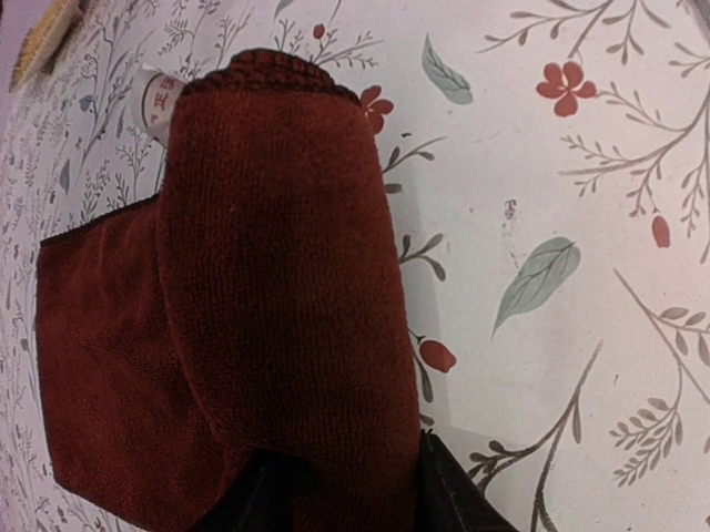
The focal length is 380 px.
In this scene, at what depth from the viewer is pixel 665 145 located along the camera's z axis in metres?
0.077

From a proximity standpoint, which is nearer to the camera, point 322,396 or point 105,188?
point 322,396

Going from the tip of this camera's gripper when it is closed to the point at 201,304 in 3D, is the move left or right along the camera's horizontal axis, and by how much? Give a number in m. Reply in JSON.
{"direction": "left", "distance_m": 0.033}

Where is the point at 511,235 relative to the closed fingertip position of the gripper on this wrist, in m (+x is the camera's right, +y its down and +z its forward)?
(0.042, -0.058, 0.000)

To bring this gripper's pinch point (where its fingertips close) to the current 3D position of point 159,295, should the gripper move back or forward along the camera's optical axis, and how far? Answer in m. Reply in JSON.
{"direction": "forward", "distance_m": 0.038}

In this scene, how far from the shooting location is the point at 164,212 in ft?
0.259

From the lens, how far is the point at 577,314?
3.30 inches

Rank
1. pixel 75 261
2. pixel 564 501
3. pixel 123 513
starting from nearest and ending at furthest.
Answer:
1. pixel 564 501
2. pixel 123 513
3. pixel 75 261

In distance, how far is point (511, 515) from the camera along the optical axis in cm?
8.2

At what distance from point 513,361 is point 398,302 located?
34 mm

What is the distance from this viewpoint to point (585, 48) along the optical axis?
88mm

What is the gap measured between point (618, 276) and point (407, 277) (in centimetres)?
5.8

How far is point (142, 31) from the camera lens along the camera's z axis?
0.655ft

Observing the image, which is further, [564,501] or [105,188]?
[105,188]

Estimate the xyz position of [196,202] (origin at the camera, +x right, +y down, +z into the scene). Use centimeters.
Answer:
(-3.4, -1.3, 7.8)

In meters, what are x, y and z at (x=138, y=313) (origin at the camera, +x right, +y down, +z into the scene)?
(-0.087, 0.021, 0.137)

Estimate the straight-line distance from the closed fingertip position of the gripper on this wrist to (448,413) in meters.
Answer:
0.028

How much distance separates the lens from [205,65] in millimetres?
157

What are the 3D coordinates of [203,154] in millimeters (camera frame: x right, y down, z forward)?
(-33, -24, 78)

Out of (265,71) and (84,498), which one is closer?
(265,71)

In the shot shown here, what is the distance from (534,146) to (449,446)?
0.086m

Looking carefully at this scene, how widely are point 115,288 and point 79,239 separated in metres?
0.054

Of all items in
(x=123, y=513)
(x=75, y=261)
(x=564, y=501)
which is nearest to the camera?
(x=564, y=501)

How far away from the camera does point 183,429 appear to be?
4.75 inches

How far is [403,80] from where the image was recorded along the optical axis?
0.113 meters

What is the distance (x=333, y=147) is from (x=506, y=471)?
3.74 inches
